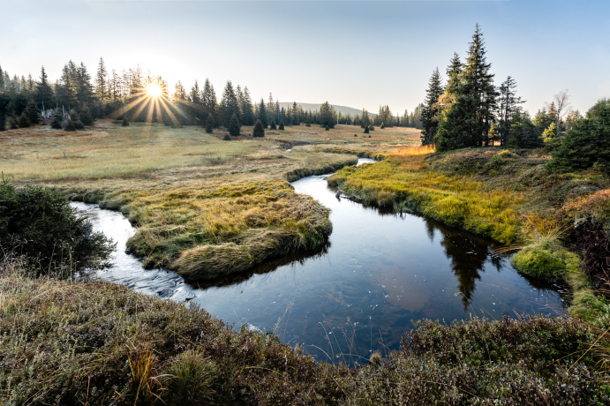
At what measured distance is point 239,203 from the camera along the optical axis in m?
14.8

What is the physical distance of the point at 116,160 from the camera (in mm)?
30672

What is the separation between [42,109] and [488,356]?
303 feet

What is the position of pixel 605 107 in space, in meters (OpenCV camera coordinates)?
(15.39, -4.91, 13.16)

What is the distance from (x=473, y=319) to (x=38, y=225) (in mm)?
10126

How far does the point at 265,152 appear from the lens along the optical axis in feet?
129

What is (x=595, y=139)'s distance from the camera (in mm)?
12477

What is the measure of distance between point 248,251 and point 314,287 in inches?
114

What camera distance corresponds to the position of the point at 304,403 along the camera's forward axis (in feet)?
10.3

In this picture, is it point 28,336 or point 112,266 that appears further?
point 112,266

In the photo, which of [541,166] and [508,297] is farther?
[541,166]

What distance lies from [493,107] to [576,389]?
3608cm

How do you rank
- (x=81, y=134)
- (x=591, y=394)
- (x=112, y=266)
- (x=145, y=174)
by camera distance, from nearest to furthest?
(x=591, y=394)
(x=112, y=266)
(x=145, y=174)
(x=81, y=134)

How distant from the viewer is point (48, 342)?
3240 millimetres

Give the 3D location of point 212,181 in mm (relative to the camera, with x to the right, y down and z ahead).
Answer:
(-7661, -1788, 21203)

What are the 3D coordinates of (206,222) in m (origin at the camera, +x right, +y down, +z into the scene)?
(-4.44, 0.89, 11.53)

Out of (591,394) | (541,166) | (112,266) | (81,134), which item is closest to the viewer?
(591,394)

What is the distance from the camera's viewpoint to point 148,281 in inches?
312

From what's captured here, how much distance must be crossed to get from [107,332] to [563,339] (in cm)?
682

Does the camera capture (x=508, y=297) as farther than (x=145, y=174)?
No

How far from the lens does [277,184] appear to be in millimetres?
19188

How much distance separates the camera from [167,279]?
8.15 m

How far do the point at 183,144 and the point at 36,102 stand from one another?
46.7 m
